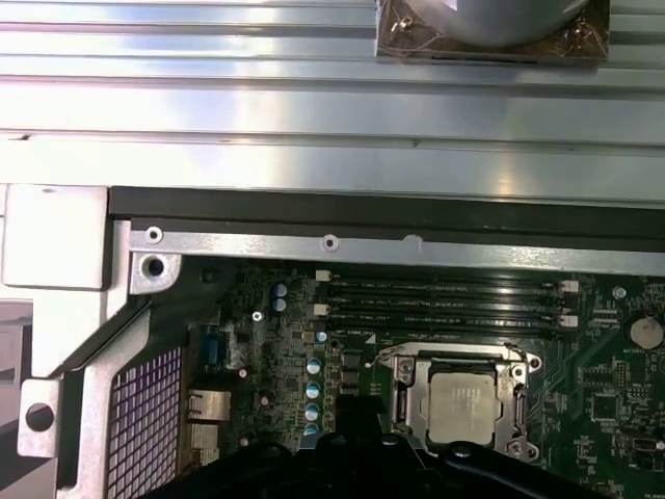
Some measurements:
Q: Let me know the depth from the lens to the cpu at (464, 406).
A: 25.3 cm.
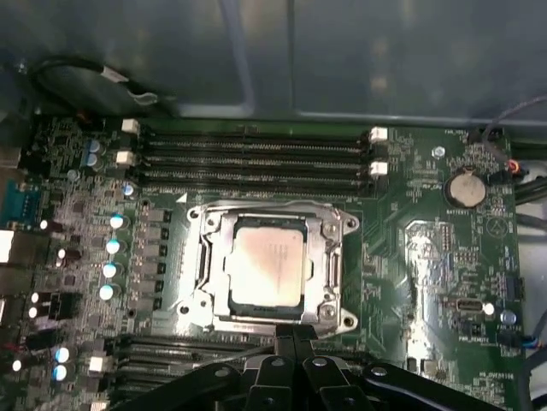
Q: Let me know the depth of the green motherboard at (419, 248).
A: 19.8 cm.
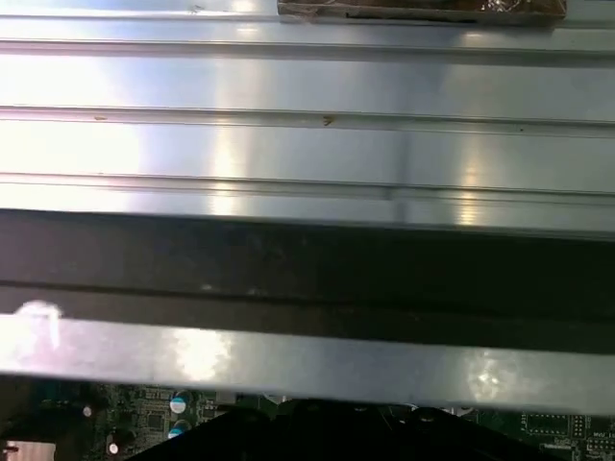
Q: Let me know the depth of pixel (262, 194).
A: 22.1 cm.
